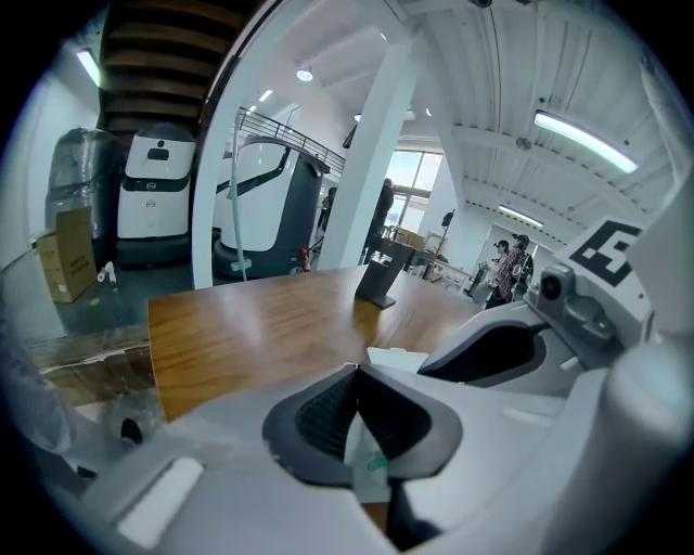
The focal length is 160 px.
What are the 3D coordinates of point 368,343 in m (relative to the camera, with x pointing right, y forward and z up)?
(0.028, 0.265, -0.105)

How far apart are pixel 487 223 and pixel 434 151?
9.318ft

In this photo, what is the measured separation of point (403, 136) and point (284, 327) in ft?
21.54

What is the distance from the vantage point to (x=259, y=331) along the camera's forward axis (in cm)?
21.4

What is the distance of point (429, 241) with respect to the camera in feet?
16.07

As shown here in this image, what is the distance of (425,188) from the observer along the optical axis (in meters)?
4.79

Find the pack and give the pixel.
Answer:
(363,447)

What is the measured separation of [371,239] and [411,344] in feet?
4.70

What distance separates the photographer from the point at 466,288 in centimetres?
452.7

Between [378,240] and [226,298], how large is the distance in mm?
1486

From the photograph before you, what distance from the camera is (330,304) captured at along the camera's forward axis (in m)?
0.35

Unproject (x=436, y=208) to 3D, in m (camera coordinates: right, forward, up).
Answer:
(2.746, 4.691, 2.333)

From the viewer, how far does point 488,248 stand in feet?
13.41

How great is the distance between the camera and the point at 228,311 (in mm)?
225

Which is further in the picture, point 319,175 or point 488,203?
point 488,203

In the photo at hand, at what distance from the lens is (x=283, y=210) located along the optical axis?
106.7cm

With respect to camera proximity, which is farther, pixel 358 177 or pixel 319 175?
pixel 319 175

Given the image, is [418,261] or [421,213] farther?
[421,213]
